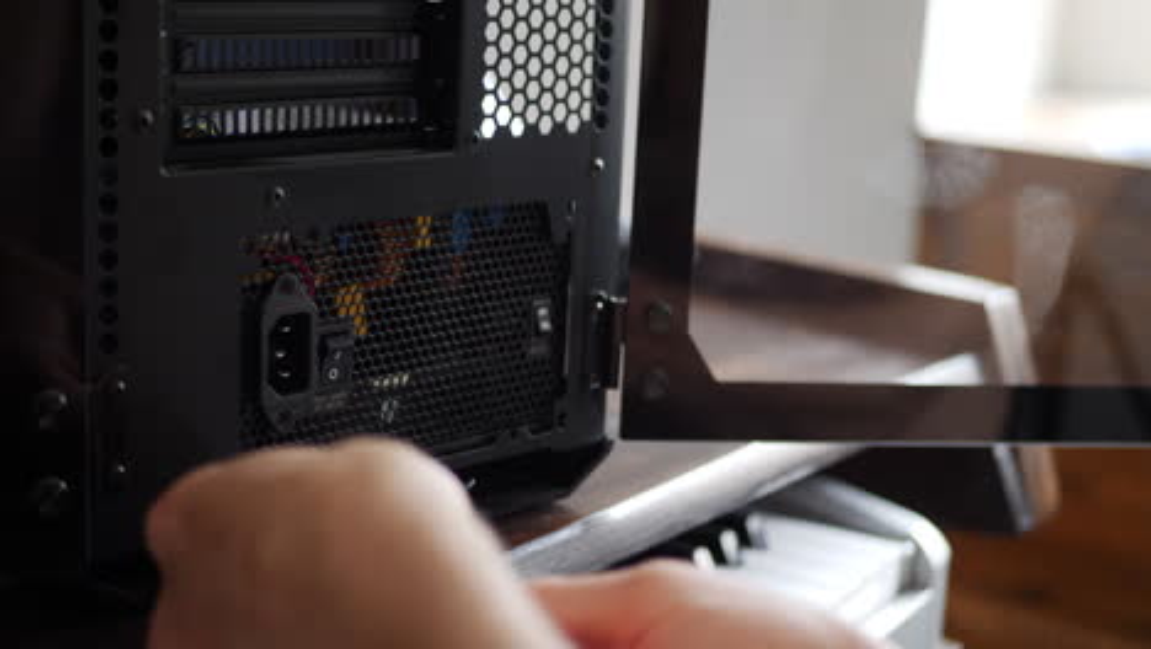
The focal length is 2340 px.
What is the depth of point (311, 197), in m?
0.94
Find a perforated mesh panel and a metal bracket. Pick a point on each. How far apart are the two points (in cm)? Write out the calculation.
Perforated mesh panel: at (429, 325), depth ≈ 100.4 cm
Metal bracket: at (606, 340), depth ≈ 106.4 cm
Difference across the image ≈ 7.7 cm
Depth difference = 106.4 - 100.4 = 6.0 cm
Distance = √(difference across the image² + depth difference²) = √(7.7² + 6.0²) = 9.8 cm
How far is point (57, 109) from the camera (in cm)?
87.2
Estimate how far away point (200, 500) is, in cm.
68.6
